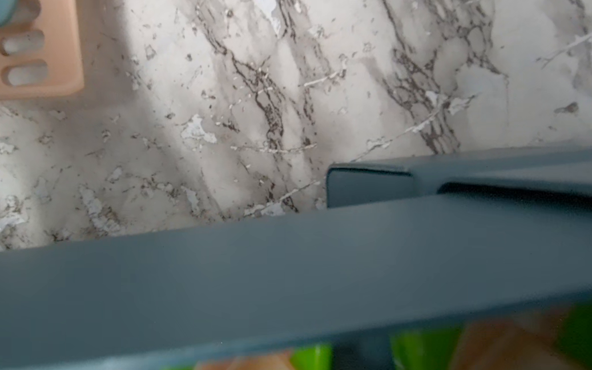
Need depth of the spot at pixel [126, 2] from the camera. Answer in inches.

5.9 inches.

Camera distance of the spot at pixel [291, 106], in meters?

Somewhere near 0.174 meters.

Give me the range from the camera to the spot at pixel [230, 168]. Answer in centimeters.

About 16.7 centimeters from the camera.

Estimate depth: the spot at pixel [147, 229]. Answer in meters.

0.158 meters or so.

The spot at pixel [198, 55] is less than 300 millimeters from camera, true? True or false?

true

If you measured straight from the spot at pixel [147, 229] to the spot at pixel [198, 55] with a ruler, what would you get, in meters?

About 0.073 meters, straight-line.

